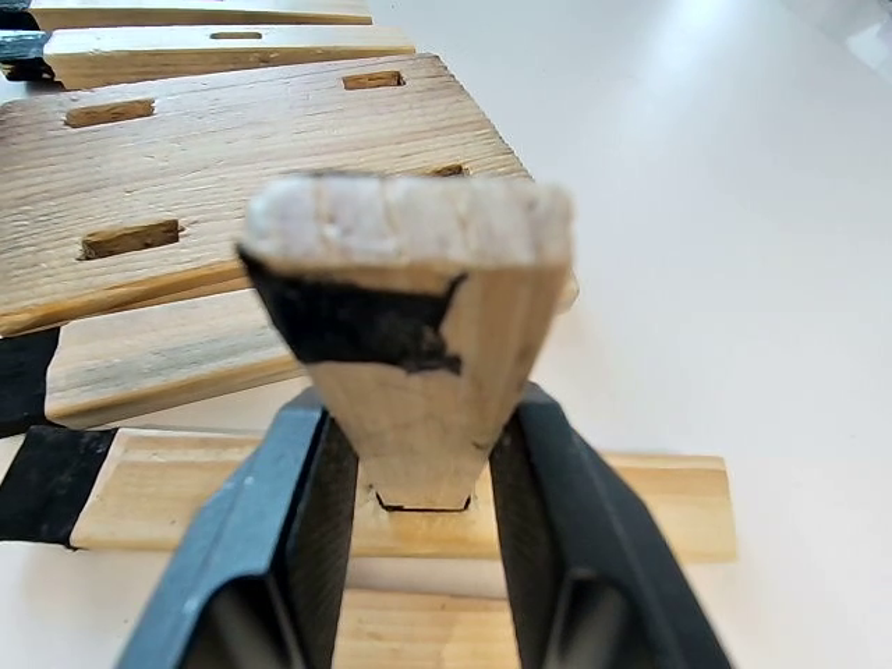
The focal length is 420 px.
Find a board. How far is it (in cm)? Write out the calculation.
Pixel: (94, 56)
Opposite edges: (45, 60), (410, 43)
Size in pixels = √((410 − 45)² + (60 − 43)²) = 365 px
True size ≈ 19.7 cm
Depth = focal length × true size ÷ size in pixels = 420 × 19.7 ÷ 365 = 22.7 cm
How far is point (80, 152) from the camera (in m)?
0.166
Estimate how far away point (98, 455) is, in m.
0.118
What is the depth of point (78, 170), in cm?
16.0
